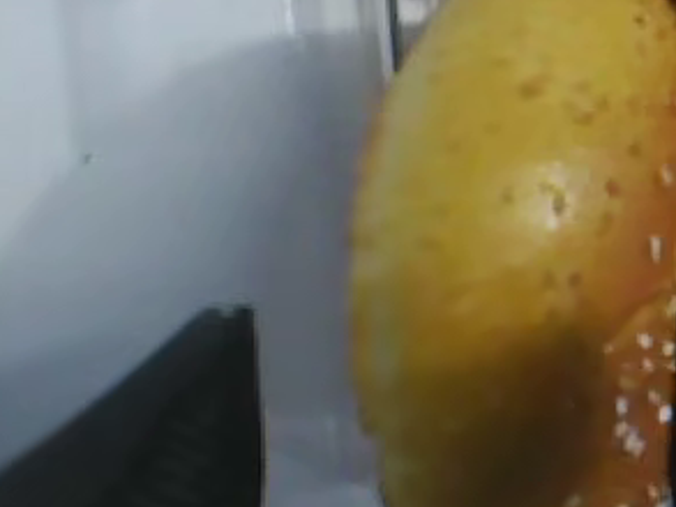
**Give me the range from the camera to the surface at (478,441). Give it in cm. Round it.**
Maybe 13 cm.

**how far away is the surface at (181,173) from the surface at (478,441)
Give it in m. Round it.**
It's about 0.08 m.

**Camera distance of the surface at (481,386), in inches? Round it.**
5 in or so.

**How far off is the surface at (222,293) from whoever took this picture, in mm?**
It's about 188 mm away.

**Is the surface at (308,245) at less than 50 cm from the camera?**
Yes.

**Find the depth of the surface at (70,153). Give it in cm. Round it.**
Its depth is about 18 cm.

